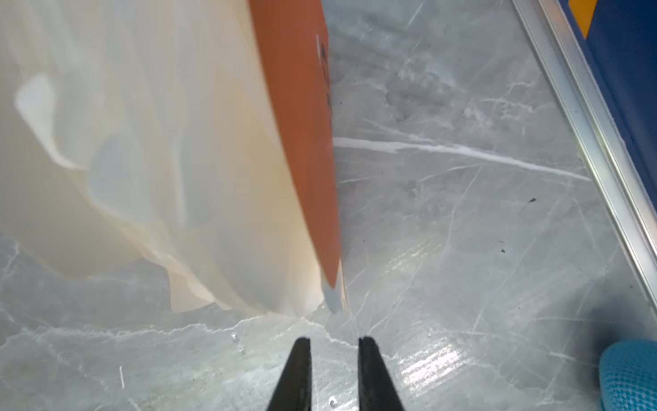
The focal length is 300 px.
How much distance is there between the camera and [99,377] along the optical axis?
0.177 m

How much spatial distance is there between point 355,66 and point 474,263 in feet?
0.400

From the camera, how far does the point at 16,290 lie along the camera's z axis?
0.172 metres

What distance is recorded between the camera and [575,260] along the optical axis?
0.556 ft

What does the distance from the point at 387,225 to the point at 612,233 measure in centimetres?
13.0

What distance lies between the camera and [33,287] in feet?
0.563

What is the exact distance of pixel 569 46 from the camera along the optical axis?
0.657 ft

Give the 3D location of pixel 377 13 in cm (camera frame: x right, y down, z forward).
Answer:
(2.6, -9.6, 15.4)

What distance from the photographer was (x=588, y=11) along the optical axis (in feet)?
0.608

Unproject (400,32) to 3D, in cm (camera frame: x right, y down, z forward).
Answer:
(3.9, -8.7, 15.5)

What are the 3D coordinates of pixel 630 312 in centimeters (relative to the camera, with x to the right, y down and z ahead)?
(17.5, 5.7, 17.3)

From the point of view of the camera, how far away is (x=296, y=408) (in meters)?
0.070

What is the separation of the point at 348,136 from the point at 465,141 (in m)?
0.065

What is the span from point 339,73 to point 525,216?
128 millimetres

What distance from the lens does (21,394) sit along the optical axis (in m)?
0.179

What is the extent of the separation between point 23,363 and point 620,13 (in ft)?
1.285

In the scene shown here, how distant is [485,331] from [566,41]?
0.195 meters

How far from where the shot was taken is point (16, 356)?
17.6cm
